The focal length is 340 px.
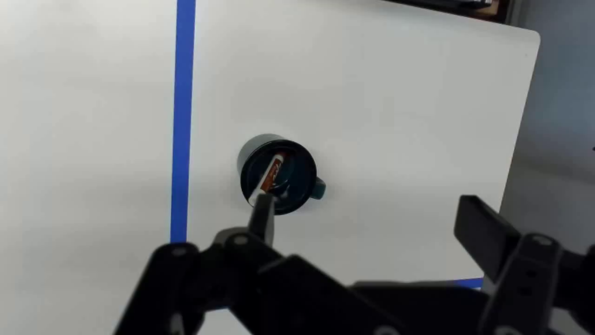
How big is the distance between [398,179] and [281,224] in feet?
0.728

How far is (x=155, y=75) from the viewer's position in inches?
18.12

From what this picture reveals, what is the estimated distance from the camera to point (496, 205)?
2.238 ft

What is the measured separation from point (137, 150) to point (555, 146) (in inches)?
49.43

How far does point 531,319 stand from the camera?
0.239 ft

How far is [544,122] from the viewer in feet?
3.790

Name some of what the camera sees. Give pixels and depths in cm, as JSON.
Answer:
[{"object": "marker", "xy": [269, 177], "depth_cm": 45.9}]

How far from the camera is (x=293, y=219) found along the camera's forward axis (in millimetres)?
572

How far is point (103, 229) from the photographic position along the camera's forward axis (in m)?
0.495

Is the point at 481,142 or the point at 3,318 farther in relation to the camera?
the point at 481,142

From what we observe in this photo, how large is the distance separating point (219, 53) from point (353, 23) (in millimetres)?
205

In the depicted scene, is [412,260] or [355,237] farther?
[412,260]

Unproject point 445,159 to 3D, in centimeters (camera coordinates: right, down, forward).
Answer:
(26.6, -1.7, 62.0)

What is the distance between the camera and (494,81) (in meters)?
0.605

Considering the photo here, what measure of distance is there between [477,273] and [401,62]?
0.475 meters

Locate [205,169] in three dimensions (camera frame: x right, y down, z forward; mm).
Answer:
(-141, 1, 511)

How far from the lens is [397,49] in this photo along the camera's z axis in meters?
0.541

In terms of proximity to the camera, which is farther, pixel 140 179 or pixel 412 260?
pixel 412 260
